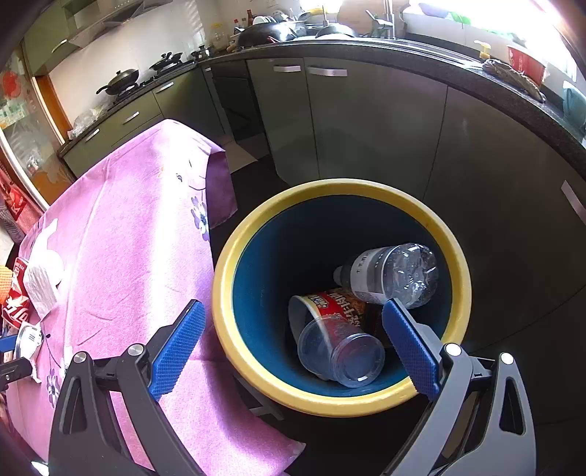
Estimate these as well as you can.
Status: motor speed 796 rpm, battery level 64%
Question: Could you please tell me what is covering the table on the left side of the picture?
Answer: It is a pink tablecloth with a few dark flower patterns.

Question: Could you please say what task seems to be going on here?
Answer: Putting rubbish into a bin

Question: Distance between the bin at (454, 256) and pixel (422, 234) please
Use centimetres. A rough figure will do.
Answer: 5

Question: Between pixel (319, 434) and pixel (214, 415), which is nearer the lens?
Answer: pixel (214, 415)

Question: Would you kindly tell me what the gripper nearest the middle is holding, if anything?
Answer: Nothing, it looks empty

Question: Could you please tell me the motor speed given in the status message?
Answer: The motor speed is 796 rpm.

Question: whether pixel (422, 234) is farther from the viewer than the bin at (454, 256)
Answer: yes

